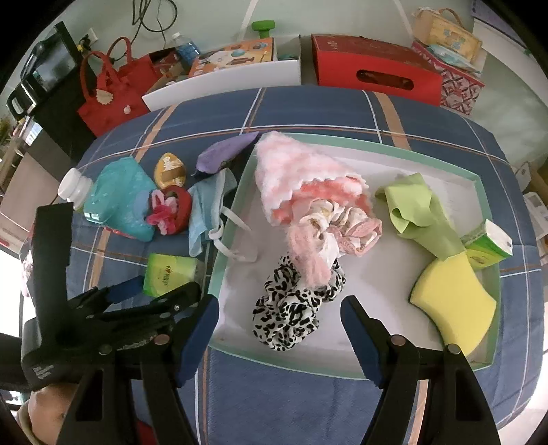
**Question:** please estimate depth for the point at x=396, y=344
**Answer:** 3 inches

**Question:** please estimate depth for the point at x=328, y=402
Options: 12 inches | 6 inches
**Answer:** 6 inches

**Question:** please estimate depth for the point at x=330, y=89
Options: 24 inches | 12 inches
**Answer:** 12 inches

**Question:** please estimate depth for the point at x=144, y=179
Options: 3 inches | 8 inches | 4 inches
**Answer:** 8 inches

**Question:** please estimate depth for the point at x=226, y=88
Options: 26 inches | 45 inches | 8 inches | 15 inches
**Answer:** 15 inches

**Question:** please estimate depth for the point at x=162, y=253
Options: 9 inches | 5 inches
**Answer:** 9 inches

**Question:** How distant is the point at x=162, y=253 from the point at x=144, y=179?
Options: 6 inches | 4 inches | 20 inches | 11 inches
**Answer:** 4 inches

